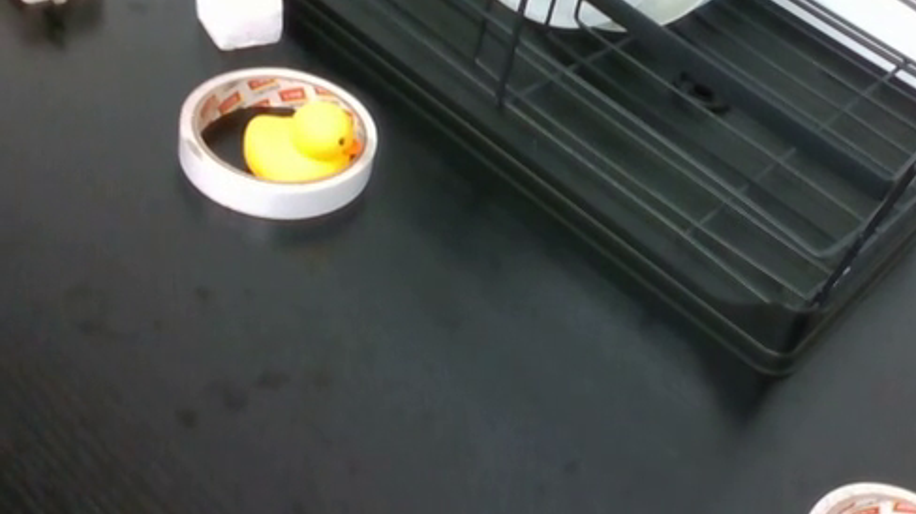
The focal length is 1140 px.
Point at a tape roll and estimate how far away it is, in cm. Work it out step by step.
Position in the image: (248, 89)
Opposite edges: (179, 143), (376, 143)
Size in pixels = 376 − 179 = 197 px
Real size ≈ 9.0 cm
Distance = focal length × real size ÷ size in pixels = 1140 × 9.0 ÷ 197 = 52.1 cm
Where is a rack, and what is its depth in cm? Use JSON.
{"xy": [753, 151], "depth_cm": 67.7}
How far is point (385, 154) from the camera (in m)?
0.588
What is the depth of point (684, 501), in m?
0.484
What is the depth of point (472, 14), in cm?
69.2
